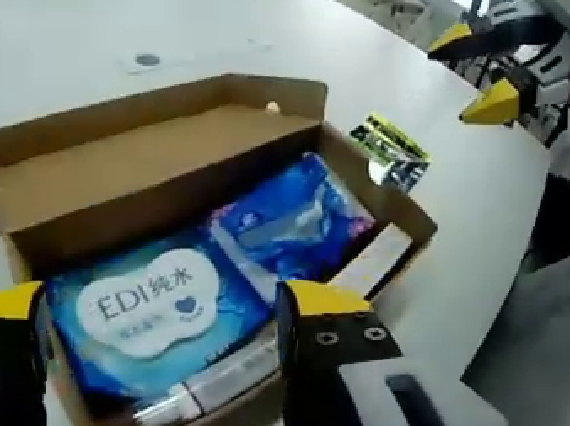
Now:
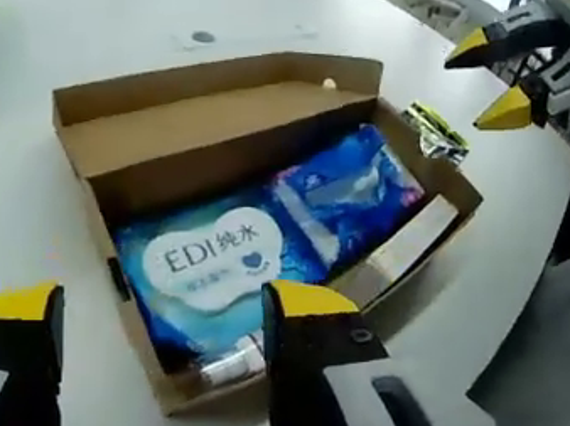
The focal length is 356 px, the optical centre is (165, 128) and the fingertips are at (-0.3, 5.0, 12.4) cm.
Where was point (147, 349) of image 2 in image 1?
[75, 399]
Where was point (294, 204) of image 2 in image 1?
[229, 246]
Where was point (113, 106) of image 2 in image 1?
[50, 144]
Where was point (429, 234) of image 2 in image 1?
[381, 266]
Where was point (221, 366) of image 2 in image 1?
[154, 411]
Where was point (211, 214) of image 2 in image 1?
[145, 258]
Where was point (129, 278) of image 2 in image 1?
[57, 329]
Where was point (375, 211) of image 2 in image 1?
[320, 246]
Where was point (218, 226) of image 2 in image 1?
[151, 270]
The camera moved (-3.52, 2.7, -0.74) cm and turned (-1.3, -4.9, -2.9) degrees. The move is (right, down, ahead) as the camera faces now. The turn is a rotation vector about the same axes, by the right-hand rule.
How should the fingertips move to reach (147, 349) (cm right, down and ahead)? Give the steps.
In image 1: (75, 399)
Lens distortion: too large to triangulate
Estimated depth ≈ 14.6 cm
Right of the camera ≈ -0.9 cm
Down from the camera ≈ 10.6 cm
Offset = (right, down, depth) − fingertips = (-0.9, 10.6, 14.6) − (-0.3, 5.0, 12.4) = (-0.6, 5.6, 2.2) cm
Is that point where the fingertips would close? no
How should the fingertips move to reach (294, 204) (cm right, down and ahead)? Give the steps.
In image 1: (229, 246)
Lens distortion: too large to triangulate
Estimated depth ≈ 26.8 cm
Right of the camera ≈ 10.3 cm
Down from the camera ≈ 6.2 cm
Offset = (right, down, depth) − fingertips = (10.3, 6.2, 26.8) − (-0.3, 5.0, 12.4) = (10.6, 1.2, 14.4) cm
Is that point where the fingertips would close? no
